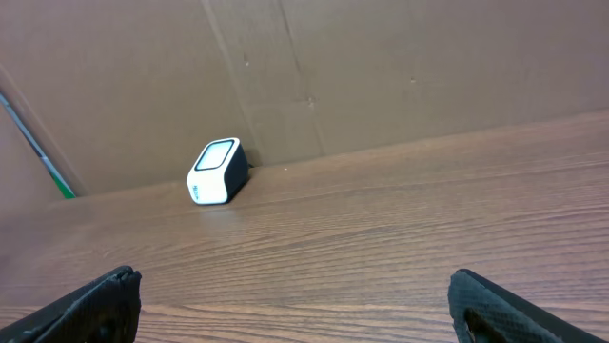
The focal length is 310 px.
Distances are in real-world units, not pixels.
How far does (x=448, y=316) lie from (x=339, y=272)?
119mm

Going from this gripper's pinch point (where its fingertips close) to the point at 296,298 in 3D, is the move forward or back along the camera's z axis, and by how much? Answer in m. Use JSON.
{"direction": "forward", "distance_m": 0.236}

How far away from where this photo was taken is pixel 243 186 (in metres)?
0.63

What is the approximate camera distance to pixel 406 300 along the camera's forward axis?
0.29m

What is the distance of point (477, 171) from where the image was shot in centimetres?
44.2

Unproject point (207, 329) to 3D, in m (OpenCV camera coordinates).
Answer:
(-0.100, 0.170, 0.328)

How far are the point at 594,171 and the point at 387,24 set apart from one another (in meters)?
0.35

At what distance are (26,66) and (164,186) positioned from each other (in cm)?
45.5

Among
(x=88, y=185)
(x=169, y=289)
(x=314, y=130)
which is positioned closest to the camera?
(x=169, y=289)

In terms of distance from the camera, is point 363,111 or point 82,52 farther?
point 82,52

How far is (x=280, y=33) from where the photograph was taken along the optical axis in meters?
0.56

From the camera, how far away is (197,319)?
0.34 metres

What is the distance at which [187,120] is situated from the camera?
0.71 metres

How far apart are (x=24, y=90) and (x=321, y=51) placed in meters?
0.81

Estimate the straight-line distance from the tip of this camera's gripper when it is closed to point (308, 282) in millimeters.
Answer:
268

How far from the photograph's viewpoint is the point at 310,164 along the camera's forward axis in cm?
63.6

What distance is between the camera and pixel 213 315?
34.3 cm

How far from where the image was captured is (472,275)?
0.278 feet

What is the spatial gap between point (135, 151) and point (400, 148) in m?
0.66

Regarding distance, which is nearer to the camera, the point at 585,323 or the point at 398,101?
the point at 585,323

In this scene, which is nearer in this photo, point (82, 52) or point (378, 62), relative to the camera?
point (378, 62)

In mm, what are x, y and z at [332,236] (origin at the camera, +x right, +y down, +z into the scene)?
(41, 88, 409)

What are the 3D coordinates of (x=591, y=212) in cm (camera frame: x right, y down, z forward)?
(30.2, 4.4, 31.9)

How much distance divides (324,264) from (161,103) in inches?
21.83

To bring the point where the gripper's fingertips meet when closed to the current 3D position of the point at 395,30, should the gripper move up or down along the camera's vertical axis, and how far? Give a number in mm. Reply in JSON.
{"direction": "up", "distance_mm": 267}

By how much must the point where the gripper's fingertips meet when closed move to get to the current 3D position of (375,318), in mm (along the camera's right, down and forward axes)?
(68, 102, 189)

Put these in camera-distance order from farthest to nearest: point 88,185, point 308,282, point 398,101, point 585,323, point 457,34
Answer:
point 88,185 > point 398,101 > point 457,34 > point 308,282 > point 585,323
